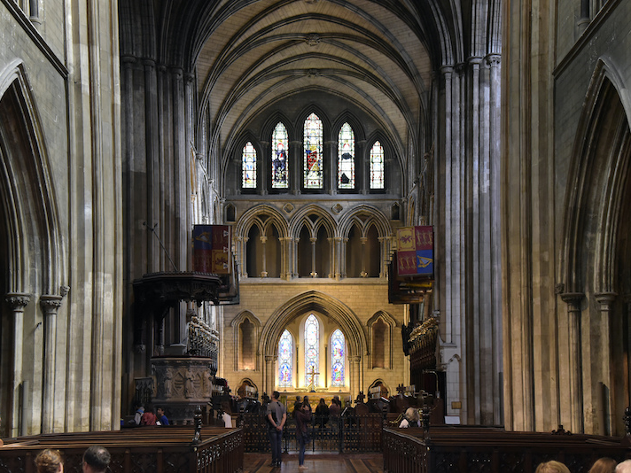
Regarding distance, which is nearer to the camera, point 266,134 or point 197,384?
point 197,384

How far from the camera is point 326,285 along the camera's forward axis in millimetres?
36531

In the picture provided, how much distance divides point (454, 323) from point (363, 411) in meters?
3.62

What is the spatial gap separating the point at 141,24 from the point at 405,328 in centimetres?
1561

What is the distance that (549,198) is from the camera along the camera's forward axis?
12859mm

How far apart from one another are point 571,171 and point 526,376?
10.8 ft

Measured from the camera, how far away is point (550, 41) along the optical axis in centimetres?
1315

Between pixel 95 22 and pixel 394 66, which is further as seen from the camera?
pixel 394 66

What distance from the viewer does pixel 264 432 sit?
1894 cm

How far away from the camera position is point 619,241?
37.5 feet

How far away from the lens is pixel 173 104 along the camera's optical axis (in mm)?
23672

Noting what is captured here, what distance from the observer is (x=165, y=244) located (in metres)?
22.5

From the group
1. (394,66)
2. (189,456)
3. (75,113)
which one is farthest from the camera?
(394,66)

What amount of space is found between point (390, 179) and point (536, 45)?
2394 cm

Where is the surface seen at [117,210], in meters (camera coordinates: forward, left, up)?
(14.16, 3.20, 0.42)

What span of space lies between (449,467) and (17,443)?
4522 mm

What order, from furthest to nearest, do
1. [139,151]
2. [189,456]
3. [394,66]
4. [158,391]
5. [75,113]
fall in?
[394,66], [139,151], [158,391], [75,113], [189,456]

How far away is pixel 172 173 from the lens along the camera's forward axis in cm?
2306

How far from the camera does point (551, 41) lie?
13.1 metres

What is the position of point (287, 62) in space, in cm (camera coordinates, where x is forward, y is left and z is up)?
(3375, 108, 671)

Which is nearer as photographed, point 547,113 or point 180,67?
point 547,113

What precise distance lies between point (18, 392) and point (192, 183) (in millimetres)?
17959

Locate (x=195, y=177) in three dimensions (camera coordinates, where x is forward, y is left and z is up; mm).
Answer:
(29641, 4062, 1993)
